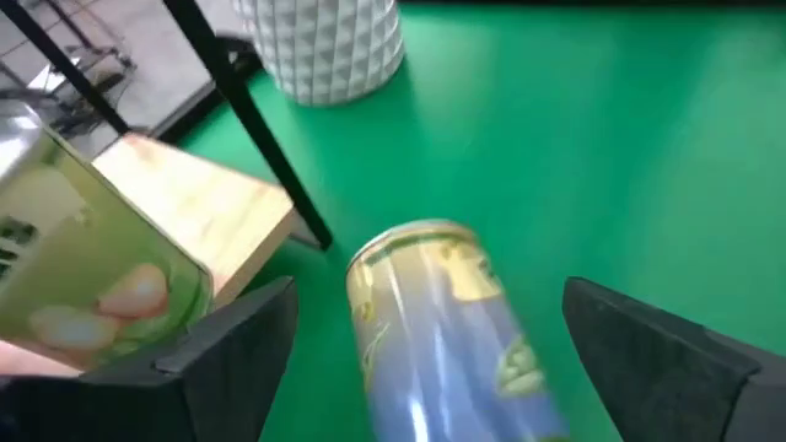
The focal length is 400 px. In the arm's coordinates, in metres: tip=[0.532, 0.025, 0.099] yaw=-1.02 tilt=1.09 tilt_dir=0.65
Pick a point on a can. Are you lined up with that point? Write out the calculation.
Can: pixel (105, 287)
Spot straight below the gripper: (461, 408)
Offset right in the picture ≈ -0.128 m
Offset up in the picture ≈ 0.026 m
Picture right, in the arm's axes = (cos(yaw), sin(yaw)) = (cos(-1.02), sin(-1.02)) = (0.523, -0.852)
Picture up, in the arm's axes = (-sin(yaw), cos(yaw)) = (0.852, 0.523)
Move = offset right · picture right + offset up · picture up = -0.128 · (0.523, -0.852) + 0.026 · (0.852, 0.523) = (-0.045, 0.123) m
Goal = tip + move = (0.532, 0.025) + (-0.045, 0.123) = (0.487, 0.148) m
Distance to move = √((-0.045)² + 0.123²) = 0.131 m
Lined up (within 0.02 m)? 0.131 ≥ 0.02, so no
